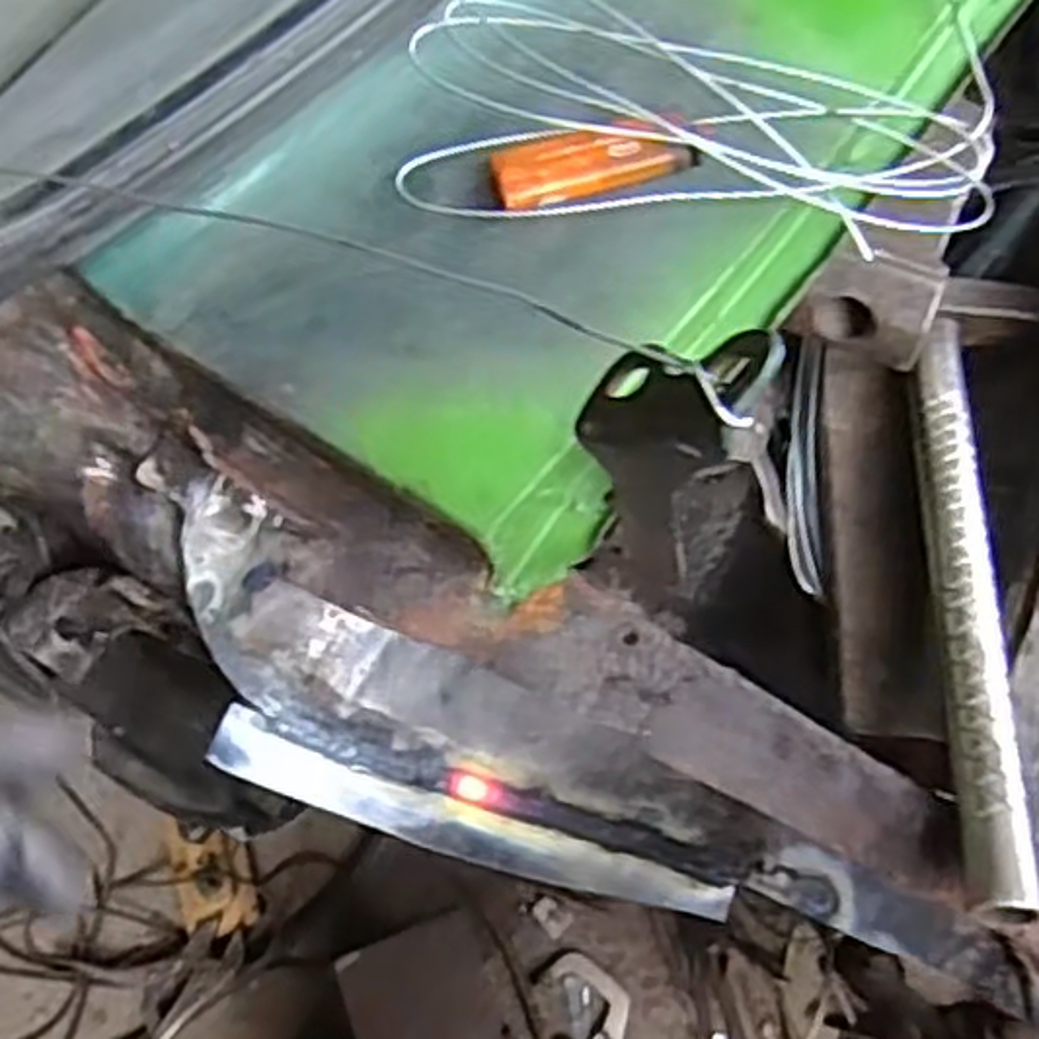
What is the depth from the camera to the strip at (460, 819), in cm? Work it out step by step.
Edges: (214, 733), (721, 922)
Real size across the view ≈ 21.7 cm
Size in the image = √((721 − 214)² + (922 − 733)²) = 541 px
Focal length ≈ 1180 px
Distance from the camera = focal length × real size ÷ size in the image = 1180 × 21.7 ÷ 541 = 47.3 cm
